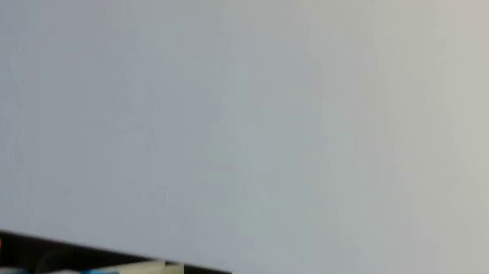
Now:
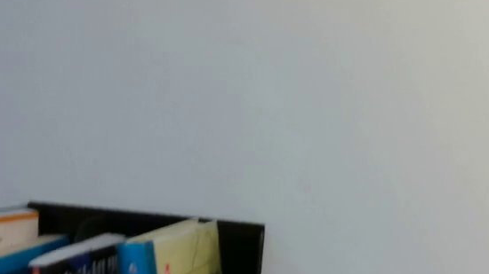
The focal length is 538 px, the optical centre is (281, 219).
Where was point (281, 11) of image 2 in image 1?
[264, 67]
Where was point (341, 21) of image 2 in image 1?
[320, 81]
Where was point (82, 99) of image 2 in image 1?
[60, 133]
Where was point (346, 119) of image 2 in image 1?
[319, 171]
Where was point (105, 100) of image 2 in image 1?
[83, 136]
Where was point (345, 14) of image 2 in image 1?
[324, 75]
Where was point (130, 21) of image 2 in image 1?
[117, 64]
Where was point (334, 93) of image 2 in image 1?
[310, 146]
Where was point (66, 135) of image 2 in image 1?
[39, 167]
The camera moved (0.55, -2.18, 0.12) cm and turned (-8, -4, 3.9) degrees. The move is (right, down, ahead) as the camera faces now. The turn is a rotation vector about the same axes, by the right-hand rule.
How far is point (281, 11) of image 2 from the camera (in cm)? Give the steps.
Match in image 1: (264, 67)
Lens distortion: small
Corrected for the turn = (264, 67) rotated by (8, 4, -3.9) degrees = (288, -18)
Parallax in y = -18 - 11 = -29 px
Pixels from centre = -18 - 219 = -237 px
Depth = (focal length * move down - pixels from centre * move ahead) / parallax = (538 * (-2.18) - (-237) * 0.12) / (-29) = (-1172.84 - (-28.44)) / (-29) = -1144.4 / (-29) = 39.5 cm
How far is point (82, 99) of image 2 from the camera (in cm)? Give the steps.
Match in image 1: (60, 133)
Lens distortion: small
Corrected for the turn = (60, 133) rotated by (8, 4, -3.9) degrees = (89, 71)
Parallax in y = 71 - 99 = -28 px
Pixels from centre = 71 - 219 = -148 px
Depth = (focal length * move down - pixels from centre * move ahead) / parallax = (538 * (-2.18) - (-148) * 0.12) / (-28) = (-1172.84 - (-17.76)) / (-28) = -1155.08 / (-28) = 41.3 cm
